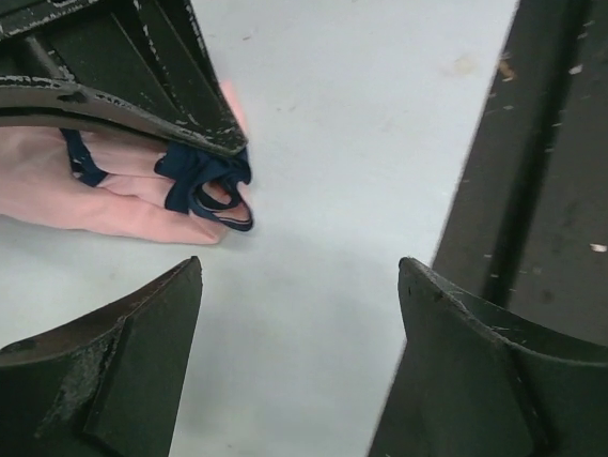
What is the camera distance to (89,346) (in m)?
0.076

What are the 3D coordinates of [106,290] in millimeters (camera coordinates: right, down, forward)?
(-102, 32, 214)

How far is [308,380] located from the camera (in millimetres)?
193

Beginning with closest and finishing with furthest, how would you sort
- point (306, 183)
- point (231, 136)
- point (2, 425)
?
point (2, 425), point (231, 136), point (306, 183)

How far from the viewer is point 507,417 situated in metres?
0.073

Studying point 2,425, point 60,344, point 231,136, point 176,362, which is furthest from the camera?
point 231,136

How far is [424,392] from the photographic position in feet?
0.402

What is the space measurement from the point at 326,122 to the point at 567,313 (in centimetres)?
14.4

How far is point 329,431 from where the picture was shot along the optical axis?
7.37 inches

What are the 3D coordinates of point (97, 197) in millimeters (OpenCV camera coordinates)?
(-107, -16, 215)

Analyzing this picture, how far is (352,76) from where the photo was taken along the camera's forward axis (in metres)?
0.223

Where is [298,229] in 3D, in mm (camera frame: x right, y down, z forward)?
(-3, 0, 208)

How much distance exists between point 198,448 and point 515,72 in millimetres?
244

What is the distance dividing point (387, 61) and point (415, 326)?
0.152 metres

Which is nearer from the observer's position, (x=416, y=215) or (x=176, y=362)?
(x=176, y=362)

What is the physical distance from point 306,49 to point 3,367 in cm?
21.4

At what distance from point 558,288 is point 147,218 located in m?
0.197

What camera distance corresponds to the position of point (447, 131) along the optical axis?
0.690ft

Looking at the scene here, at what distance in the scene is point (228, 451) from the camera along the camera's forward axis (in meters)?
0.190

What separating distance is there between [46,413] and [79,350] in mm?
14

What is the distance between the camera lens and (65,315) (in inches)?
8.42

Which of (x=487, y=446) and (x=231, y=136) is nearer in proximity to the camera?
(x=487, y=446)

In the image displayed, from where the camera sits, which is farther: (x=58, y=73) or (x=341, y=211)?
(x=341, y=211)
